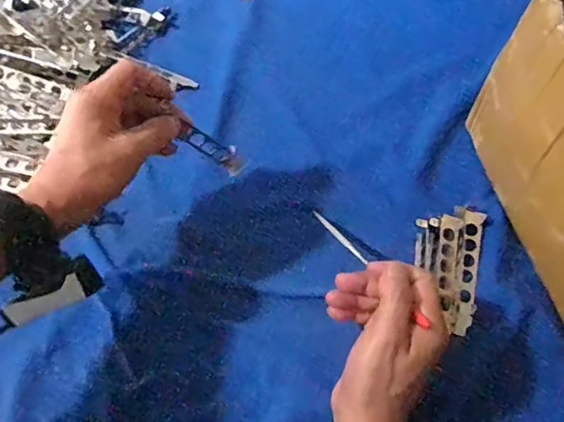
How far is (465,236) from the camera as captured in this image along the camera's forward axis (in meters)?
0.507

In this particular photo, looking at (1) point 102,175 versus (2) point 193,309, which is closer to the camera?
(1) point 102,175

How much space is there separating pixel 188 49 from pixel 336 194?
0.852 feet

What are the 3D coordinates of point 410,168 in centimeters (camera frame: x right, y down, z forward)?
(13.3, -4.3, 56.3)

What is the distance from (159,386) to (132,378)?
0.024 metres

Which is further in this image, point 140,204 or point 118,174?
point 140,204

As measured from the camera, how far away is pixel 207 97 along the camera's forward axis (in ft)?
2.027

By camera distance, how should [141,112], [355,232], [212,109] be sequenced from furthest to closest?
[212,109] → [355,232] → [141,112]

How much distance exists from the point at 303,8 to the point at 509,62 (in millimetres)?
310

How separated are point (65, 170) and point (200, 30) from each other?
339 millimetres

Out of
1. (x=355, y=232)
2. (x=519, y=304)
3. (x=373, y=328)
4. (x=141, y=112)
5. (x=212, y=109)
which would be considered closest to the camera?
(x=373, y=328)

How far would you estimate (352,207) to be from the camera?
1.809 ft

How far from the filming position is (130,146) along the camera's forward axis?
0.410m

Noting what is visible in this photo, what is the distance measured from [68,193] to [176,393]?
0.629 feet

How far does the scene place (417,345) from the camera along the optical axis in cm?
37.7

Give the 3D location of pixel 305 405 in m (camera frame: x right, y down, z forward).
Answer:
(0.019, 0.155, 0.434)

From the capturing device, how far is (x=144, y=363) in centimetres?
46.9

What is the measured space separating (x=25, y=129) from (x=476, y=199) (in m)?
0.461

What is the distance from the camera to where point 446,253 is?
499mm

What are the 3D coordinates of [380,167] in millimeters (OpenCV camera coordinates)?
(102, -45, 569)

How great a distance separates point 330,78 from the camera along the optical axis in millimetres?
633

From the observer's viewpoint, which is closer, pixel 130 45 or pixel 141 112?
pixel 141 112

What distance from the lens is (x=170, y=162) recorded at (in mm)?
570
